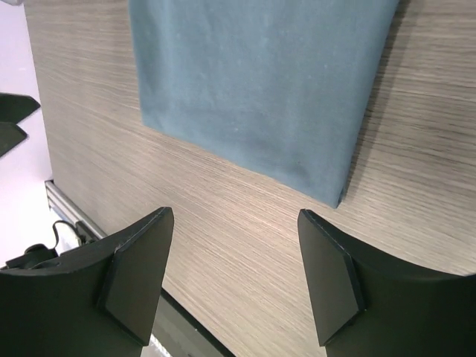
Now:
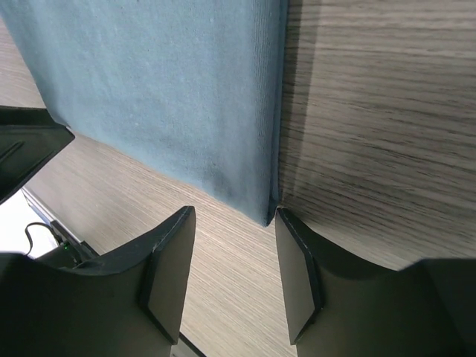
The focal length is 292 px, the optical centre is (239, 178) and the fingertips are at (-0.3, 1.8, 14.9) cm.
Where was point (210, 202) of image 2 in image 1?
[280, 195]
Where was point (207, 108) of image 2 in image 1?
[305, 122]
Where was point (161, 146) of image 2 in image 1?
[254, 147]
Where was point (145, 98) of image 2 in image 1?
[249, 111]
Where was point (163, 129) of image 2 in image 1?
[260, 134]
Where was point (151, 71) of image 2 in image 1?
[261, 93]
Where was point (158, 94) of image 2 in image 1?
[262, 109]
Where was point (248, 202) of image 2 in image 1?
[326, 189]
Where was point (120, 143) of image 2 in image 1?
[217, 143]
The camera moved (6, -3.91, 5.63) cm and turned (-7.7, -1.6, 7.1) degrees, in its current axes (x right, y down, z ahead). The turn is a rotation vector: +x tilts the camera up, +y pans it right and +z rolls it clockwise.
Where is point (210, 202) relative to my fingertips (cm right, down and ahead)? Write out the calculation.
Match in image 1: (280, 195)
Lens distortion: small
With the camera's turn undone = (280, 195) rotated by (7.7, 1.6, -7.1) degrees = (288, 150)
Parallax in x = 288 - 210 = 78 px
Pixels from centre = 288 - 239 = 49 px
Depth = (focal length * move right - pixels from centre * move ahead) / parallax = (292 * 6 - 49 * 5.63) / 78 = (1752 - 275.87) / 78 = 1476.13 / 78 = 18.9 cm
Right of the camera = (x - centre x) * depth / focal length = (210 - 239) * 18.9 / 292 = -1.9 cm
Down from the camera = (y - centre y) * depth / focal length = (202 - 178) * 18.9 / 292 = 1.6 cm
Offset = (right, down, depth) - fingertips = (-1.9, 1.6, 18.9) - (-0.3, 1.8, 14.9) = (-1.6, -0.2, 4.0) cm
Would the fingertips close on that exact spot? no
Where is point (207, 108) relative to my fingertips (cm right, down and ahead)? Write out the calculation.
Match in image 1: (305, 122)
Lens distortion: small
With the camera's turn undone = (305, 122) rotated by (7.7, 1.6, -7.1) degrees = (306, 71)
Parallax in x = 306 - 207 = 99 px
Pixels from centre = 306 - 239 = 67 px
Depth = (focal length * move right - pixels from centre * move ahead) / parallax = (292 * 6 - 67 * 5.63) / 99 = (1752 - 377.21) / 99 = 1374.79 / 99 = 13.9 cm
Right of the camera = (x - centre x) * depth / focal length = (207 - 239) * 13.9 / 292 = -1.5 cm
Down from the camera = (y - centre y) * depth / focal length = (108 - 178) * 13.9 / 292 = -3.3 cm
Offset = (right, down, depth) - fingertips = (-1.5, -3.3, 13.9) - (-0.3, 1.8, 14.9) = (-1.2, -5.1, -1.0) cm
Would the fingertips close on that exact spot? no
